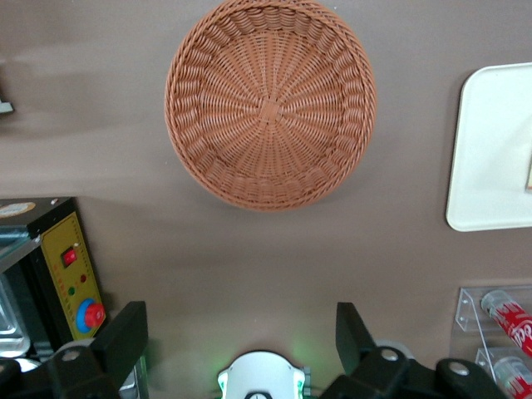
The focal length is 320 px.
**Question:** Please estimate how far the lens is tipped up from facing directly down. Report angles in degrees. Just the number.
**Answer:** 21

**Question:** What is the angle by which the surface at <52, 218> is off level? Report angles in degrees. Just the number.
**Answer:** 89

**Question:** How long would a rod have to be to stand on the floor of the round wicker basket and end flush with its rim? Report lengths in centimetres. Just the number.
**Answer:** 5

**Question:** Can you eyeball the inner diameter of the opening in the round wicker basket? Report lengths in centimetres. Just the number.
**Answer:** 27

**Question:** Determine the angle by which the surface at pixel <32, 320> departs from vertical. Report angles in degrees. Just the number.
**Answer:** 83

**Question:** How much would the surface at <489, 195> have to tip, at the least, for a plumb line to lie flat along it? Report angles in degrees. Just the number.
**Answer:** 90

